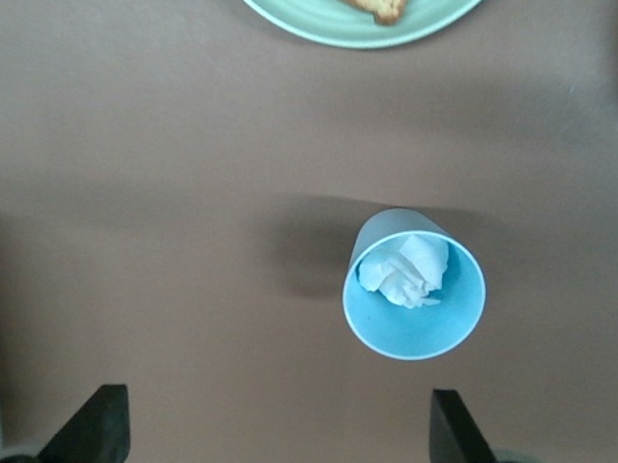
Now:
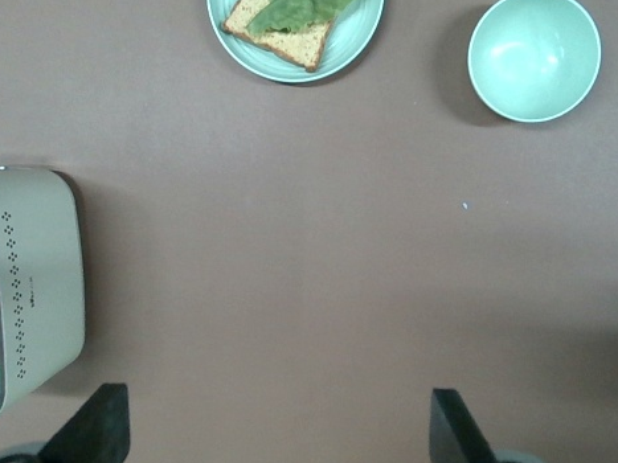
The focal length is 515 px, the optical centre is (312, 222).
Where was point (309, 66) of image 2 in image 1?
[385, 15]
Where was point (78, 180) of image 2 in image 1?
out of view
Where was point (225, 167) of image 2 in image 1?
[219, 192]
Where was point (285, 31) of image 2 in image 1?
out of view
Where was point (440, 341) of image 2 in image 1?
[552, 462]
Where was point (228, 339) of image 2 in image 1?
[225, 449]
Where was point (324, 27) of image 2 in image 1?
out of view
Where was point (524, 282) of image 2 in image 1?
out of view
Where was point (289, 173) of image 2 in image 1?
[332, 207]
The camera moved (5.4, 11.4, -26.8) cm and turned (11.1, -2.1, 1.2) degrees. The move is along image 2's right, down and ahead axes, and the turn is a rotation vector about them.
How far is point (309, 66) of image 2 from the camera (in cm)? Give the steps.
Same point in image 1: (385, 15)
Lens distortion: small
With the camera's turn undone = (385, 15) rotated by (-11.1, 2.1, -1.2) degrees = (397, 121)
Shift in x = 397 - 309 = 88 px
Pixels from centre = 397 - 312 = 85 px
Depth = (focal length * move right - pixels from centre * move ahead) / shift = (515 * 5.4 - 85 * (-26.8)) / 88 = (2781 - (-2278)) / 88 = 5059 / 88 = 57.5 cm
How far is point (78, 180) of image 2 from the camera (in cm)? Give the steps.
Same point in image 1: out of view, so can't triangulate
Estimated depth: about 62.9 cm
